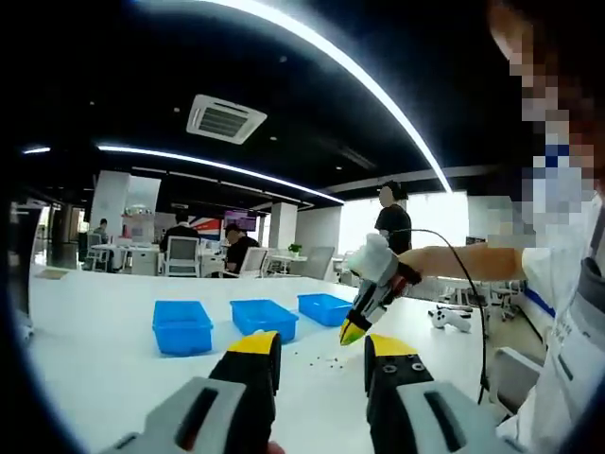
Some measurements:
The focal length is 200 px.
Is the spot at column 350, row 214 in front of the spot at column 467, row 176, as seen from the camera? Yes or no?
Answer:
no
How far away does the spot at column 354, row 200 sit from the point where this was shot?
Answer:
roughly 5.13 m
Please report the distance between the lens and the spot at column 267, row 343.
Answer:
roughly 0.09 m
does the spot at column 426, row 290 sit closer to the lens than the spot at column 210, row 161 does
Yes or no?
Answer:
yes
How far off is the spot at column 480, row 236 from whoever took this picture?
Answer:
roughly 3.19 m
